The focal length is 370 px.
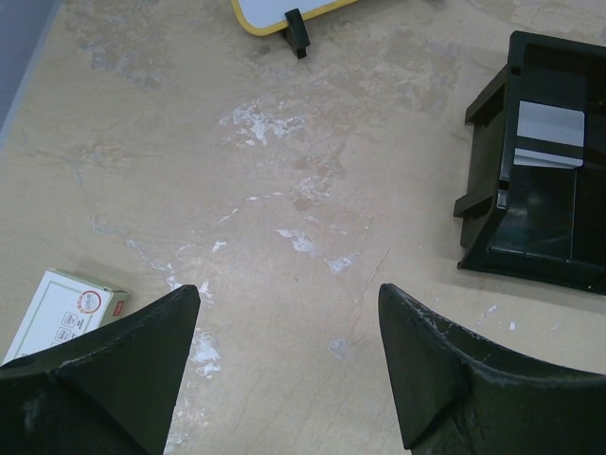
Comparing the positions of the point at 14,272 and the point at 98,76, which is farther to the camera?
the point at 98,76

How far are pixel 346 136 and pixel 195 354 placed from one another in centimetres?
23.1

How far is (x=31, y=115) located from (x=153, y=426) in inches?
14.09

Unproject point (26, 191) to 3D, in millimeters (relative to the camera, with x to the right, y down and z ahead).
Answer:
(-252, -35, 327)

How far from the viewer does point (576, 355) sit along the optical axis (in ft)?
1.017

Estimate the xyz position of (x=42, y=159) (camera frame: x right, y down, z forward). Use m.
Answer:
(-0.242, -0.065, 0.332)

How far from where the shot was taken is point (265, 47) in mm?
354

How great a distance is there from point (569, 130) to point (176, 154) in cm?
36.0

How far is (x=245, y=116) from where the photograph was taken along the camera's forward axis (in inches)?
13.47

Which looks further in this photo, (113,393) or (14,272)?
(14,272)

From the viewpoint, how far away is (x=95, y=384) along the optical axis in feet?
0.242

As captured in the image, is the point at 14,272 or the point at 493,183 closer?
the point at 493,183

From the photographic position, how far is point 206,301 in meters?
0.313

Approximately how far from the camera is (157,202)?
1.072ft

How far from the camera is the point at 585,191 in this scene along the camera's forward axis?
0.327m

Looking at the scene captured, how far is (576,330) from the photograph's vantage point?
1.029 feet

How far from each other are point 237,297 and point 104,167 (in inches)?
6.67

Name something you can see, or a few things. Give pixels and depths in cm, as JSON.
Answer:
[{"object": "small red-and-white box", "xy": [62, 313], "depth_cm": 27.5}, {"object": "silvery card", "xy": [547, 127], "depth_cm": 33.3}, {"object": "tray", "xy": [483, 189], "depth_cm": 28.2}]
